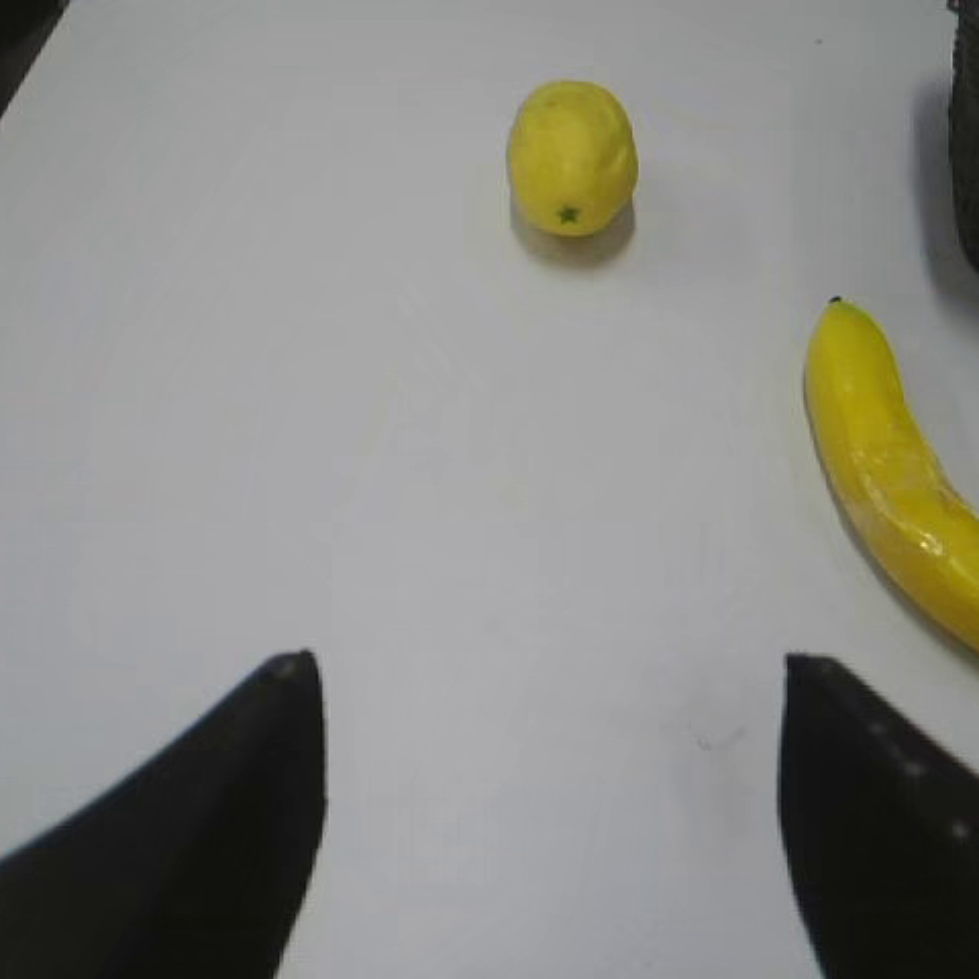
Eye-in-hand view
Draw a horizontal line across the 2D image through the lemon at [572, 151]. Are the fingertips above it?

No.

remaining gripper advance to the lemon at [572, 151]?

Roughly 41.6 cm.

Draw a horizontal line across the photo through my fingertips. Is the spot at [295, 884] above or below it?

In the photo, the spot at [295, 884] is below the fingertips.

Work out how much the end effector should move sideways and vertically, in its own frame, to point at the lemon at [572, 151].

Go 1.4 cm to the right and 4.2 cm up.

